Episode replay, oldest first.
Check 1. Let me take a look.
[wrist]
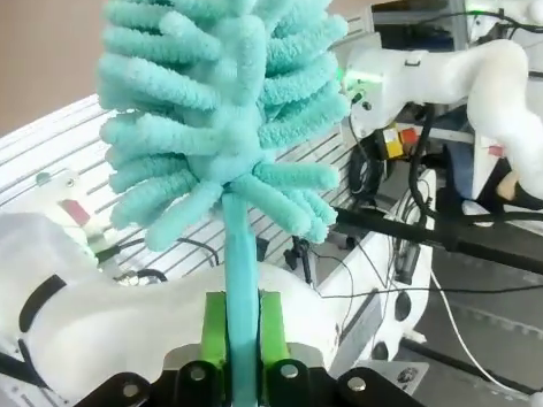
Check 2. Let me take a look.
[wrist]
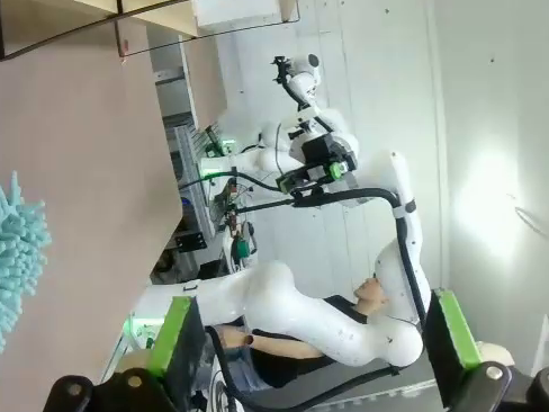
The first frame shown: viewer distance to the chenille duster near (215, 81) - 10.4cm.
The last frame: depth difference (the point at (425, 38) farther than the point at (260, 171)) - 128.0cm.
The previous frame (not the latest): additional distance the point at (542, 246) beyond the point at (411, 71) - 250.4cm.
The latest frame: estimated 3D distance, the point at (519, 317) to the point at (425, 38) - 250.7cm.
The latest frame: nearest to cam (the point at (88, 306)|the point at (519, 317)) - The point at (88, 306).
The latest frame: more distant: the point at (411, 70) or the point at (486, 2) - The point at (411, 70).
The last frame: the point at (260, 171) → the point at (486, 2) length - 195.8cm.
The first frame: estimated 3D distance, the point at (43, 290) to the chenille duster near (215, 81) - 28.6cm.
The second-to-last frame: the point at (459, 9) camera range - 161.1cm.
